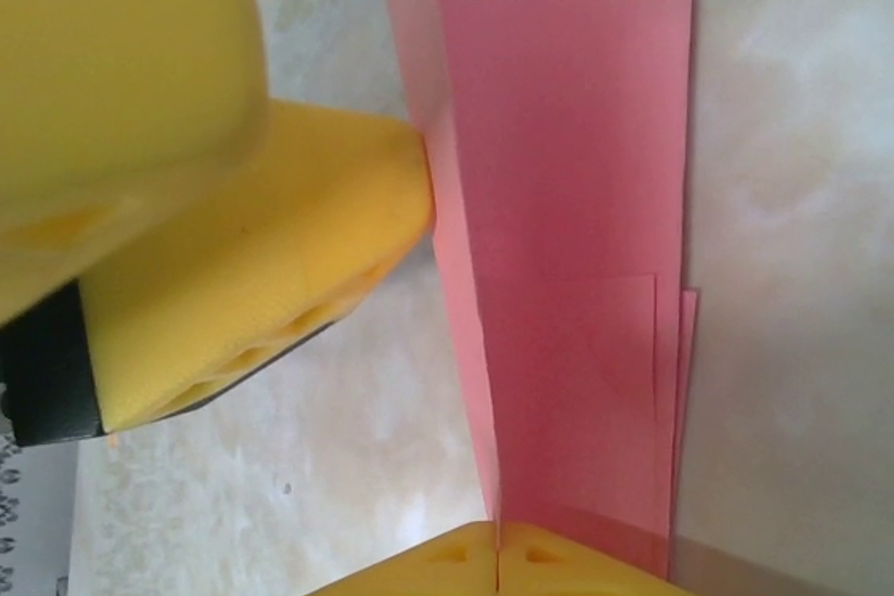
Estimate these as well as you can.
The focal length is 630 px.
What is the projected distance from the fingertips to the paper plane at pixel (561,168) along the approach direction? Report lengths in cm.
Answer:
~2.9 cm
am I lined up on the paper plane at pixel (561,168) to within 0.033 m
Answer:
no
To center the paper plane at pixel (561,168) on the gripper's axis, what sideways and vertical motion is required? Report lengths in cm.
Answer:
right: 0.9 cm and up: 5.1 cm
